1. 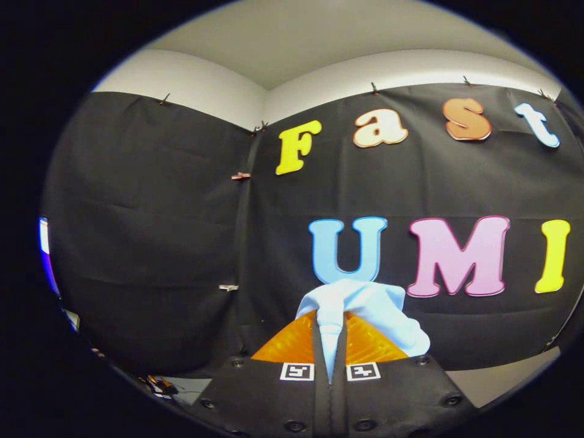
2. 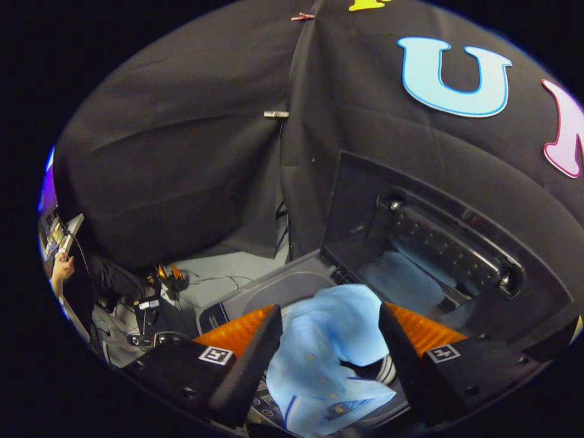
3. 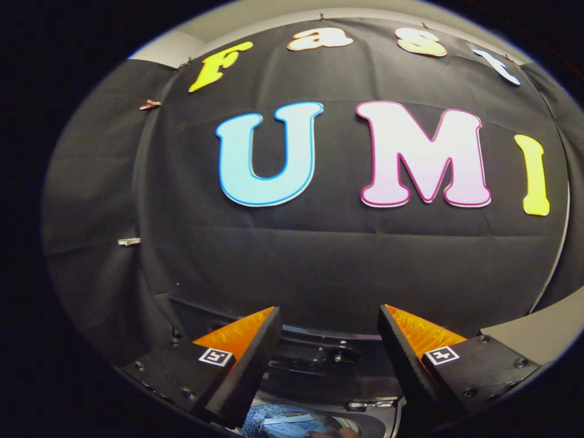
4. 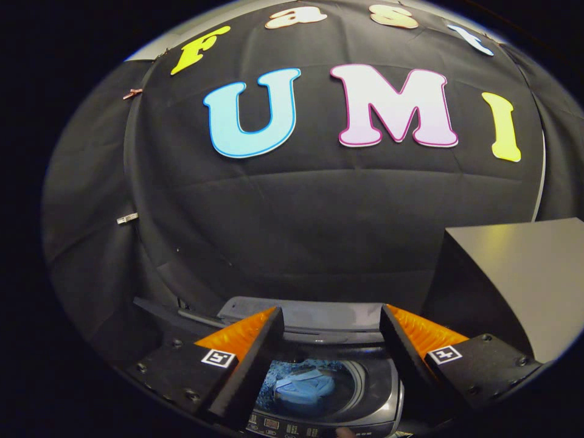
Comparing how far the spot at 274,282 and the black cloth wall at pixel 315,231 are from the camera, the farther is the spot at 274,282.
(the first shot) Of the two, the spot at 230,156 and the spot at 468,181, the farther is the spot at 230,156.
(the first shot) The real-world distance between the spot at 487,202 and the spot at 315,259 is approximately 727 mm.
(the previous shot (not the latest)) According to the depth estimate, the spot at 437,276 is 388 mm from the camera.
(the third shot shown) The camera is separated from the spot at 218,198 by 582 mm.
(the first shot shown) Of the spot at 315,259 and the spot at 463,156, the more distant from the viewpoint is the spot at 315,259.
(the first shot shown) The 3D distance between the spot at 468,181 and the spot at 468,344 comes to 686 mm.
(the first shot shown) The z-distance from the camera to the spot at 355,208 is 752 mm.
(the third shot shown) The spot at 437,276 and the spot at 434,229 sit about 146 mm from each other.
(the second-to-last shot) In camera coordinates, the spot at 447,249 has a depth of 377 mm.
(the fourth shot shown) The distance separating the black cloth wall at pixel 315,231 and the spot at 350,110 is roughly 302 mm.
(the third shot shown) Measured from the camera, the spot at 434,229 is 387 mm away.
